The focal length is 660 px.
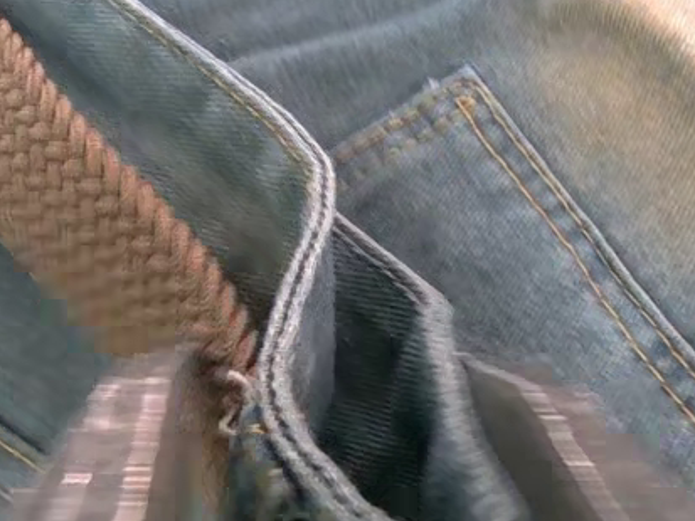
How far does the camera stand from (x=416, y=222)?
0.14 metres

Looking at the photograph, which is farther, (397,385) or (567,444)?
(397,385)

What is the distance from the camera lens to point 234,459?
7.4 centimetres

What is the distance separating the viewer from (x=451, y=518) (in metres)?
0.07

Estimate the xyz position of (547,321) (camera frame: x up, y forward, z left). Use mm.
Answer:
(-12, 132, -38)

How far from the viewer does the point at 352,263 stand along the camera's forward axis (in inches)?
4.05

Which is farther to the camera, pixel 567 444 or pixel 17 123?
pixel 17 123

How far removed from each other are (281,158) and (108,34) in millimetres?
48

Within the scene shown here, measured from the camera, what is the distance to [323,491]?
0.07m

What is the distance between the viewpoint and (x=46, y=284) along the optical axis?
107 mm

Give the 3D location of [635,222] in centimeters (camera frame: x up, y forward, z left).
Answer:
(0.7, 13.7, -5.6)

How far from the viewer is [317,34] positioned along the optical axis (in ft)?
0.52

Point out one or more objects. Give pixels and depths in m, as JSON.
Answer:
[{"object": "belt", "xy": [49, 182], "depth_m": 0.105}]

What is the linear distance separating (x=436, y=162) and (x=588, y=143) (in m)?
0.03

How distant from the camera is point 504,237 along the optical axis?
0.453 feet

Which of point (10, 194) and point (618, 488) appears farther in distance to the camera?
point (10, 194)

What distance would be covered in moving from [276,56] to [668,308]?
99 mm

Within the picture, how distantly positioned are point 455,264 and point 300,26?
0.07m
